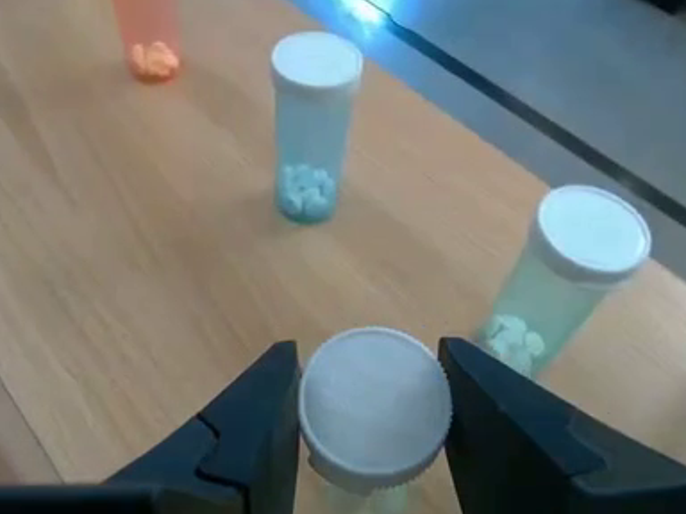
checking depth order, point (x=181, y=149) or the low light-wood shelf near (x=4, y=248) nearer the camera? The low light-wood shelf near (x=4, y=248), by the look of it.
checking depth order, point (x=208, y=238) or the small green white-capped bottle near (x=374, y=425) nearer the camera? The small green white-capped bottle near (x=374, y=425), by the look of it.
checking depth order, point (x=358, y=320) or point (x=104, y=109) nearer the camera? Point (x=358, y=320), by the look of it.
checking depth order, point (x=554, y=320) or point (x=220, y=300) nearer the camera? Point (x=554, y=320), by the look of it.
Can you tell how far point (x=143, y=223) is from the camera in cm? 20 cm, roughly.
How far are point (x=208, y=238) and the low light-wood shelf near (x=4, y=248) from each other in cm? It's about 7 cm.
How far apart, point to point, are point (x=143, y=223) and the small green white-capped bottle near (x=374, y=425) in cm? Approximately 14 cm.
